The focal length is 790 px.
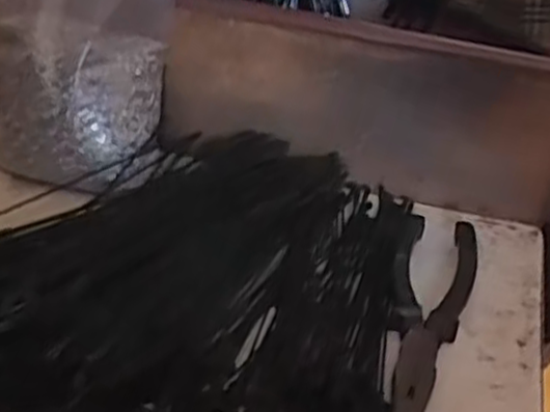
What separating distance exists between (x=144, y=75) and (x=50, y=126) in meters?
0.071

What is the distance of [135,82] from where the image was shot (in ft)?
1.791

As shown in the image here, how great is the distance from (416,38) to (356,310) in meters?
0.195

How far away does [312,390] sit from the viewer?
1.340ft

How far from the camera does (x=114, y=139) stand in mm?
542

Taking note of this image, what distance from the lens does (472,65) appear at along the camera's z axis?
1.737ft

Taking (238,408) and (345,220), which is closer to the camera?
(238,408)

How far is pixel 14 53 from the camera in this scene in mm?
552

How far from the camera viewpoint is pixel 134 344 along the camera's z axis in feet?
1.387

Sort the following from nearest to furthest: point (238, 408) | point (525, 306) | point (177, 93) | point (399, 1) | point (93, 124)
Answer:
point (238, 408) < point (525, 306) < point (93, 124) < point (177, 93) < point (399, 1)

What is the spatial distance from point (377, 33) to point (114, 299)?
25.1cm

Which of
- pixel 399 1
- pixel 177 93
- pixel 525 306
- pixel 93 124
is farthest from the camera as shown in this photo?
pixel 399 1

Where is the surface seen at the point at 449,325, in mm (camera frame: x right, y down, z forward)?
(102, 69, 449)

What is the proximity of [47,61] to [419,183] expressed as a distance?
265 mm

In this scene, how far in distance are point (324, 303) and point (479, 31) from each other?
518 mm

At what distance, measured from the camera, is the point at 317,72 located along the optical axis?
54.5 cm

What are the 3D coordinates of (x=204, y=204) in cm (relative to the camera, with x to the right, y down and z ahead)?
(-4.5, 0.0, 51.3)

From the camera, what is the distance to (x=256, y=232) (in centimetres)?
50.2

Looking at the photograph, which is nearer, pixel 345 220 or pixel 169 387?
pixel 169 387

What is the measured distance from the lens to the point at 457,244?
0.509 meters

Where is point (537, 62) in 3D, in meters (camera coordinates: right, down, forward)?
(0.171, -0.093, 0.519)

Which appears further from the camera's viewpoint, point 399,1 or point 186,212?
point 399,1

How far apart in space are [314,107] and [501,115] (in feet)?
0.420
